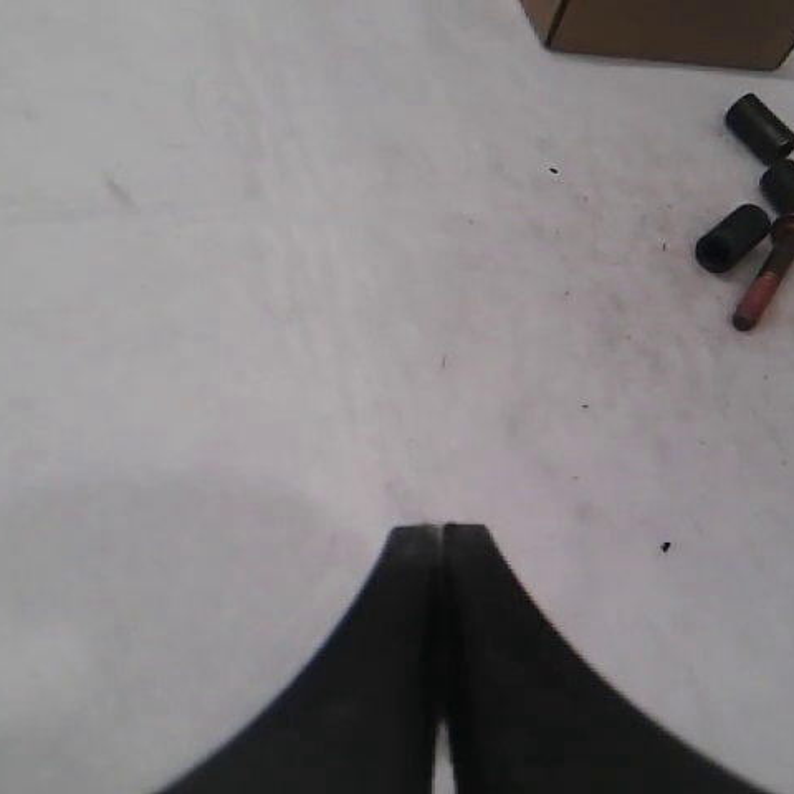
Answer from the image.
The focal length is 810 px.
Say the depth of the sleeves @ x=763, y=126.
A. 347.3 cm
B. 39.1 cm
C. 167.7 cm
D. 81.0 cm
B
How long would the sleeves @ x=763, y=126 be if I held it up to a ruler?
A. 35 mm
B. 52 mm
A
